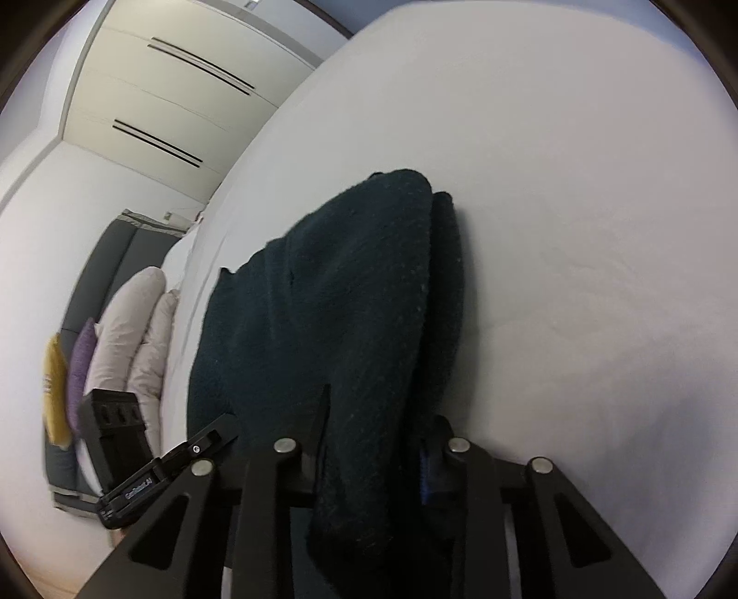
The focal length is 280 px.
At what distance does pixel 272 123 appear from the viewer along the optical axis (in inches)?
34.50

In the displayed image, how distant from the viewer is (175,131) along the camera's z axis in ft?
5.232

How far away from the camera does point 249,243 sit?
1.330 ft

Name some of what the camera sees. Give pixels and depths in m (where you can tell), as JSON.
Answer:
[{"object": "sheet", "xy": [577, 231], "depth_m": 0.095}, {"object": "grey headboard", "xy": [106, 257]}, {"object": "garment", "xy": [351, 294]}]

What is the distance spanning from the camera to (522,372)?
99 mm

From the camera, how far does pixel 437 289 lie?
0.391 feet

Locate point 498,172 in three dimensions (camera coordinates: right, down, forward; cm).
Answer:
(7.2, -8.1, 13.2)

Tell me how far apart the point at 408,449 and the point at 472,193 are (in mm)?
133

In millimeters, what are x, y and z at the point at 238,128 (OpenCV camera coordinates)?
(-1085, -1566, 1786)

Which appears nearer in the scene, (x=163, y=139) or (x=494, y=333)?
(x=494, y=333)

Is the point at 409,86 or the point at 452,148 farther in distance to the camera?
the point at 409,86

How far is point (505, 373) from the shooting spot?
104 mm

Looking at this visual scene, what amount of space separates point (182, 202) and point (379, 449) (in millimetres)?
2940

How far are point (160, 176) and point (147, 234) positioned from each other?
34.84 inches

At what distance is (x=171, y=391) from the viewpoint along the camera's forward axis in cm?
60.0

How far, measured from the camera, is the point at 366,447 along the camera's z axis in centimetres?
8.6

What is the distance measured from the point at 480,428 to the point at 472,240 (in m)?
0.090

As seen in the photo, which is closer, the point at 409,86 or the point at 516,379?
the point at 516,379
